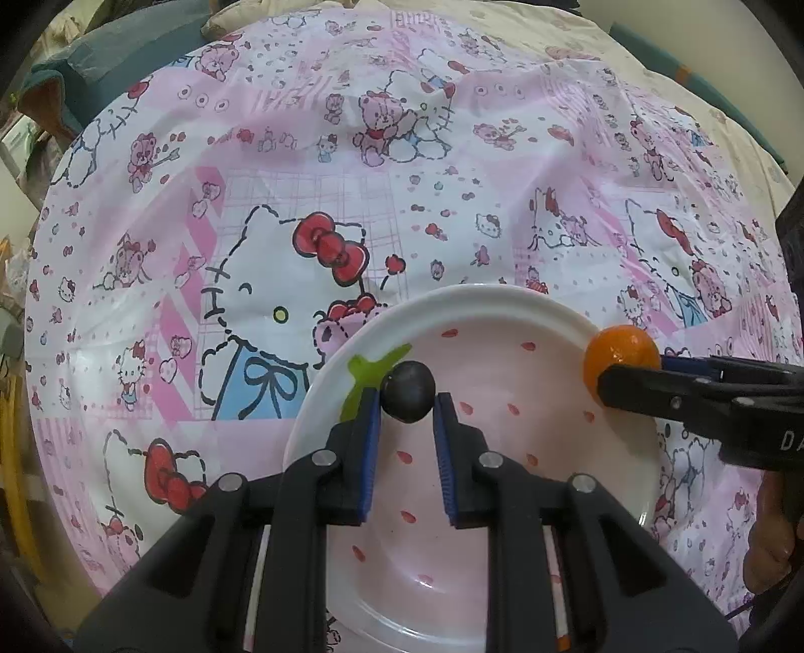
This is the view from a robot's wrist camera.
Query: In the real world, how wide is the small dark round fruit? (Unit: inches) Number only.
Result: 1.0
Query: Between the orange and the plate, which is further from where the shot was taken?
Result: plate
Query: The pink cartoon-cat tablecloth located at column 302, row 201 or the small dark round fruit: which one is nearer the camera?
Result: small dark round fruit
